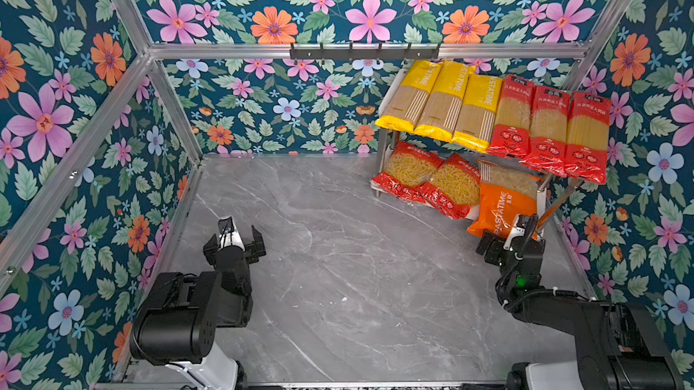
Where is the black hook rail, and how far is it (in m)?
(349, 54), 0.940 m
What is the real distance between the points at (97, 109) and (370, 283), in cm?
78.1
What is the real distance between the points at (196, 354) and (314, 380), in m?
0.411
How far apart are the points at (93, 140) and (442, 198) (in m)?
0.852
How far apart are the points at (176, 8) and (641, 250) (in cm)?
127.1
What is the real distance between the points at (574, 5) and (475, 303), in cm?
79.0
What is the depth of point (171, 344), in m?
0.463
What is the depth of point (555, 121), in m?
0.783
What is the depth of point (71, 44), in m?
0.721
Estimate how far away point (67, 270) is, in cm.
72.1
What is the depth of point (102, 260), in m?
0.823
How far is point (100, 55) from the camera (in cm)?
80.4
